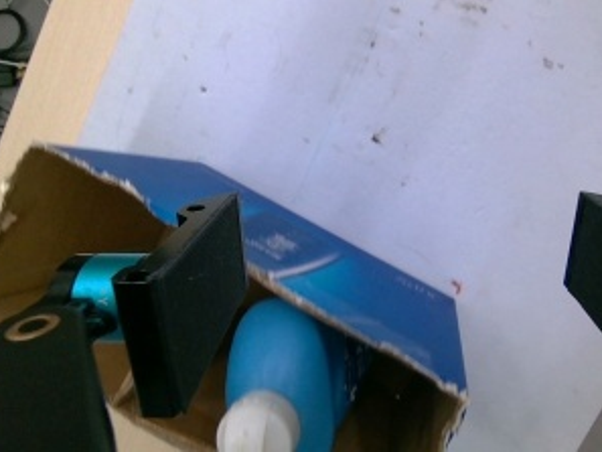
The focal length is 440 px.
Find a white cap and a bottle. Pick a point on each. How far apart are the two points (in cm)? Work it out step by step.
White cap: at (260, 424), depth: about 17.3 cm
Bottle: at (298, 365), depth: about 19.6 cm
Offset in the image plane: about 1.9 cm
Depth offset = 19.6 - 17.3 = 2.3 cm
Total distance = sqrt(offset in the image plane^2 + depth offset^2) = sqrt(1.9^2 + 2.3^2) = 3.0 cm
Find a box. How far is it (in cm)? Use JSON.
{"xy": [92, 201], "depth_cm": 28.3}
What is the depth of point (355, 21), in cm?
35.3
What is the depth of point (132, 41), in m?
0.379
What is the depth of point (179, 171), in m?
0.302
